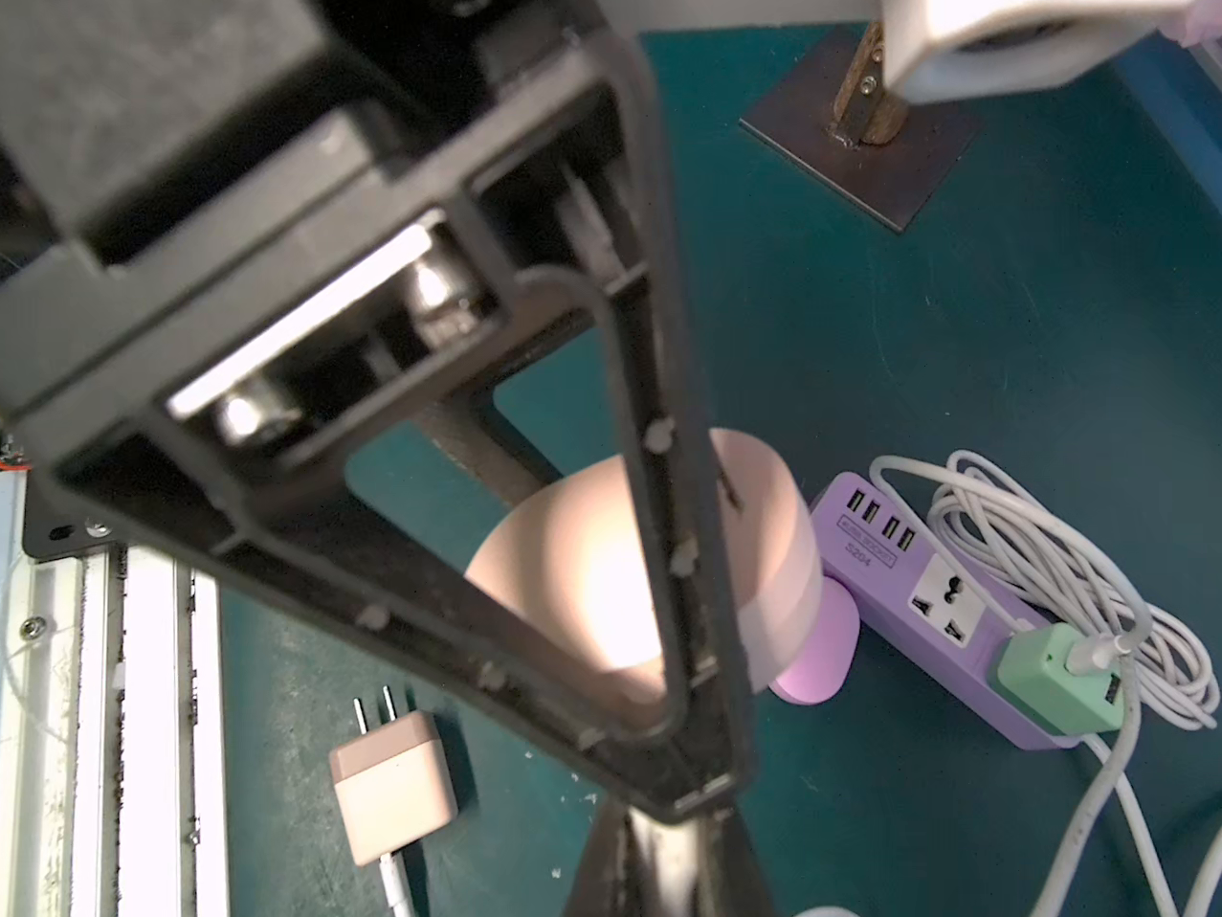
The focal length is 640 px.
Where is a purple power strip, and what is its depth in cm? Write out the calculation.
Pixel: (929, 614)
Endpoints: (913, 661), (972, 589)
Size in the image = √((972 − 913)² + (661 − 589)²) = 93 px
True size ≈ 4.6 cm
Depth = focal length × true size ÷ size in the image = 640 × 4.6 ÷ 93 = 31.7 cm
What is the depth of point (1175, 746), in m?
0.34
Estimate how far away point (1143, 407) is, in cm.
42.6
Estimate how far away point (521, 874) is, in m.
0.29
